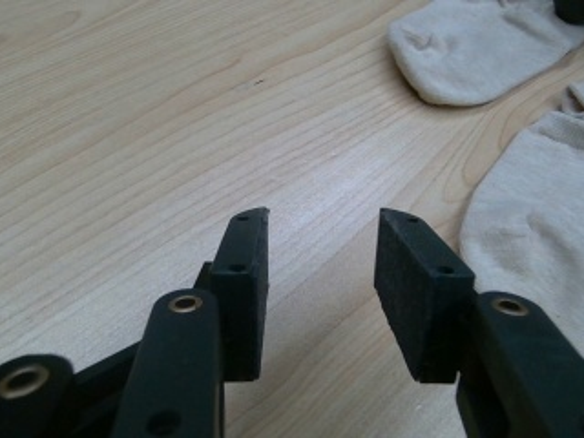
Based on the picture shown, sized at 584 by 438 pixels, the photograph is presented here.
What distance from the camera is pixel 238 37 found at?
226mm

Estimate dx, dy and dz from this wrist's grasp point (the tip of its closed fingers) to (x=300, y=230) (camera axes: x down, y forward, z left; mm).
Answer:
(-3, 45, 4)

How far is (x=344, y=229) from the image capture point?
0.161 m

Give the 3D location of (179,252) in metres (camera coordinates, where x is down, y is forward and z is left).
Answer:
(0.013, 0.151, 0.043)

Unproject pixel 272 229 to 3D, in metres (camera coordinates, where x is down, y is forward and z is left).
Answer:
(0.004, 0.159, 0.008)

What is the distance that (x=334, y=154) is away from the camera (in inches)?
7.15

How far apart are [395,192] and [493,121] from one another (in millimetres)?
73

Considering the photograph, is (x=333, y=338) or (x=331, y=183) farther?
(x=331, y=183)

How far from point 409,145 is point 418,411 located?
11.5 centimetres

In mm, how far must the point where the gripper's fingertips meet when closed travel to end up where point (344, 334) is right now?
42

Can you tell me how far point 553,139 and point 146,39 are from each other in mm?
218

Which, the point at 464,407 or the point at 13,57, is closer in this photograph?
the point at 464,407

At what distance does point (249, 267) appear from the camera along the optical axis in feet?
0.246

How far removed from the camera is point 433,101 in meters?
0.203

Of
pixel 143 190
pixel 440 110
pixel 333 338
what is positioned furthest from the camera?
pixel 440 110

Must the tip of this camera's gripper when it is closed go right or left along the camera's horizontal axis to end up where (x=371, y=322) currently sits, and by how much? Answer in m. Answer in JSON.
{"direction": "right", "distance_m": 0.020}

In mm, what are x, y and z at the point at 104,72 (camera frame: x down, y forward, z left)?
(-77, 205, 98)

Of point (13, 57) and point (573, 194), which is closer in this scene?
point (573, 194)

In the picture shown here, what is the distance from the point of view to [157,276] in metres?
0.145

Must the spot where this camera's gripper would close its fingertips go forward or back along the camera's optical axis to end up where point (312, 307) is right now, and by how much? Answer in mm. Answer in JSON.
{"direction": "forward", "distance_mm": 29}

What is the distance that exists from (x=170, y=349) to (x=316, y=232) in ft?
0.346

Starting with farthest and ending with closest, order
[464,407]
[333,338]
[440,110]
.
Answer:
[440,110] → [333,338] → [464,407]

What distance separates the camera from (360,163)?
0.180 meters

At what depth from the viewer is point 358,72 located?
214 mm

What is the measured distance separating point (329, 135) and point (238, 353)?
132mm

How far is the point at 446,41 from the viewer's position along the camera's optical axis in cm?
23.3

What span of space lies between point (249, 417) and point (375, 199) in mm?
97
